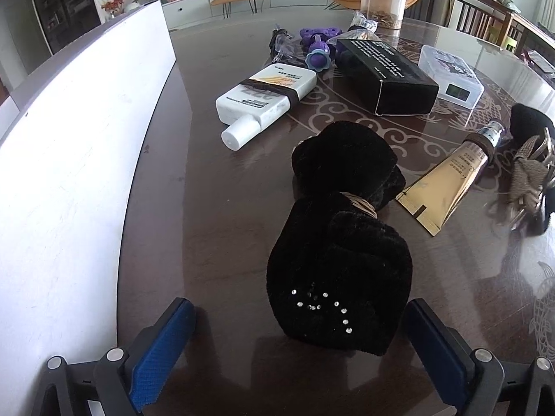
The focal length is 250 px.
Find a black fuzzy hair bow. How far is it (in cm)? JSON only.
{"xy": [340, 256], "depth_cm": 8.7}
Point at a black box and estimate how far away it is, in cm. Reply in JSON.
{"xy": [386, 75], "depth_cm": 15.6}
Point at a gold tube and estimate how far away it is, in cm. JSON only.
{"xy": [447, 178], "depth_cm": 13.7}
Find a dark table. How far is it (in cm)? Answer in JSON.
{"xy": [205, 199], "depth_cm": 14.5}
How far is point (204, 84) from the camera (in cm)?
21.6
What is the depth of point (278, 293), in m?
0.089
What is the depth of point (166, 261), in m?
0.125
